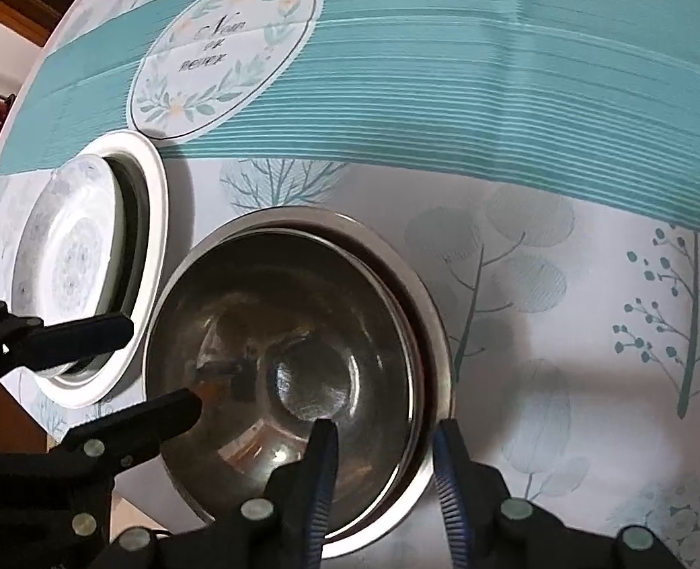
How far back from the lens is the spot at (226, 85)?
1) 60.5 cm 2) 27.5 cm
2
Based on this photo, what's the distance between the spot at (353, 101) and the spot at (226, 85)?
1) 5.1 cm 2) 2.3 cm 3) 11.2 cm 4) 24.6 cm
3
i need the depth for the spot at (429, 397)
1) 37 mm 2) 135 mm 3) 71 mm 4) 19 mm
2
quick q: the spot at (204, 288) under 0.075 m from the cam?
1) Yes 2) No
2
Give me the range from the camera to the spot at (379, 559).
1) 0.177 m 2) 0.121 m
1
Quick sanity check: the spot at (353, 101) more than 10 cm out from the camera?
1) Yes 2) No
1
